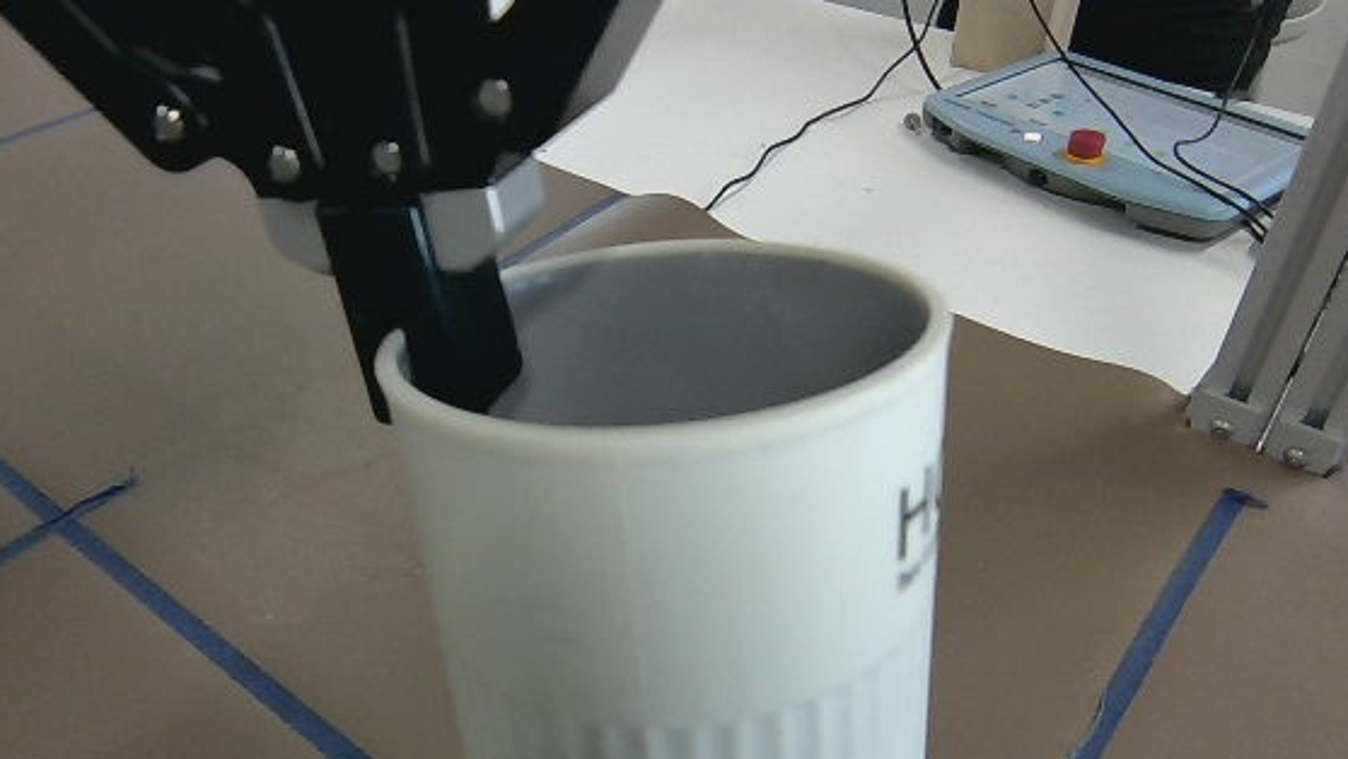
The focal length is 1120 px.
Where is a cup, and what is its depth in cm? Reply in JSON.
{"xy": [677, 540], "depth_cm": 16.3}
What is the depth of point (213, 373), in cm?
58.9
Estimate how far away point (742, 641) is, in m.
0.173
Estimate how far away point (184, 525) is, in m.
0.497
